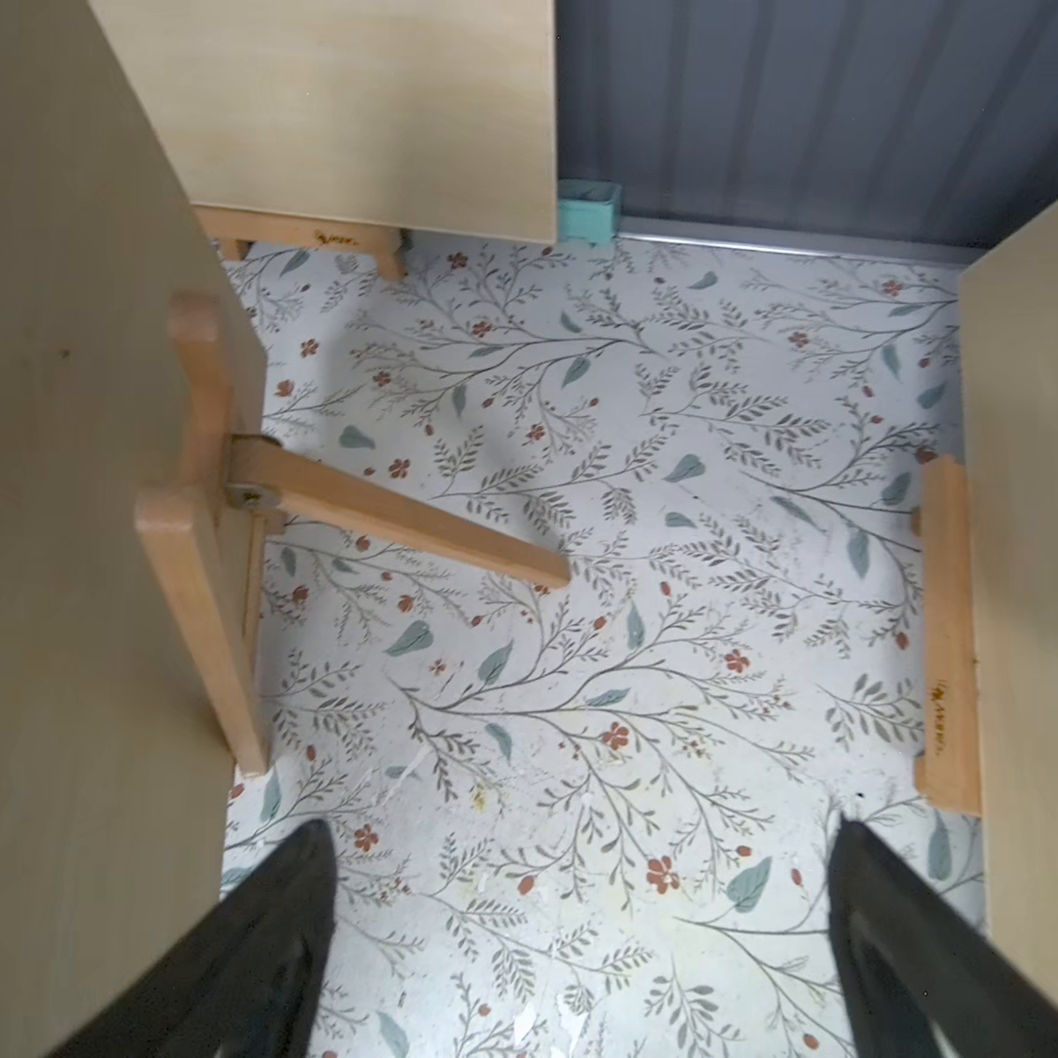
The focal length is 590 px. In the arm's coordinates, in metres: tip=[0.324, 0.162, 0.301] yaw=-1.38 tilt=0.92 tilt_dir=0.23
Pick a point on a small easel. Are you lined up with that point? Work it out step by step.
Small easel: at (241, 472)
Where the gripper would land if it went straight down: (617, 836)
Gap right in the picture ≈ -0.137 m
Gap up in the picture ≈ 0.116 m
Picture right, in the arm's axes = (cos(yaw), sin(yaw)) = (cos(-1.38), sin(-1.38)) = (0.190, -0.982)
Picture up, in the arm's axes = (-sin(yaw), cos(yaw)) = (0.982, 0.190)
Move = gap right × picture right + gap up × picture up = -0.137 × (0.190, -0.982) + 0.116 × (0.982, 0.190) = (0.088, 0.157) m
New position = tip + move = (0.324, 0.162) + (0.088, 0.157) = (0.412, 0.319) m
Length of the move = √(0.088² + 0.157²) = 0.180 m
Lined up (within 0.02 m)? 0.180 ≥ 0.02, so no
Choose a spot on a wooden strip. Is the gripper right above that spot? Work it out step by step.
Wooden strip: at (317, 490)
Where the gripper would land if it went straight down: (617, 836)
Gap right in the picture ≈ -0.117 m
Gap up in the picture ≈ 0.119 m
Picture right, in the arm's axes = (cos(yaw), sin(yaw)) = (cos(-1.38), sin(-1.38)) = (0.190, -0.982)
Picture up, in the arm's axes = (-sin(yaw), cos(yaw)) = (0.982, 0.190)
Move = gap right × picture right + gap up × picture up = -0.117 × (0.190, -0.982) + 0.119 × (0.982, 0.190) = (0.095, 0.138) m
New position = tip + move = (0.324, 0.162) + (0.095, 0.138) = (0.419, 0.300) m
Length of the move = √(0.095² + 0.138²) = 0.168 m
Lined up (within 0.02 m)? 0.168 ≥ 0.02, so no
